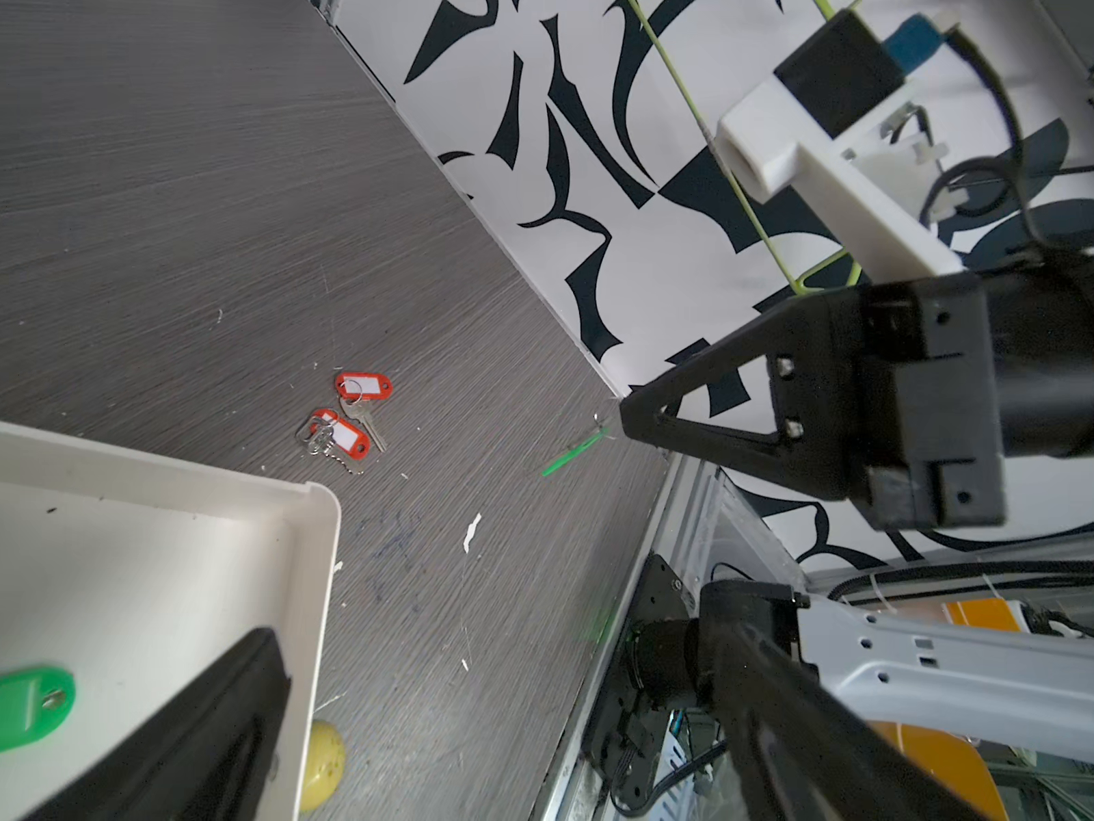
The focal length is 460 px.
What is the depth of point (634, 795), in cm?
36.2
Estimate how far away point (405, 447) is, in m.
0.384
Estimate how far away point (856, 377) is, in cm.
14.4
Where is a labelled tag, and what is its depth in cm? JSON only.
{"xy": [358, 386], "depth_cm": 37.6}
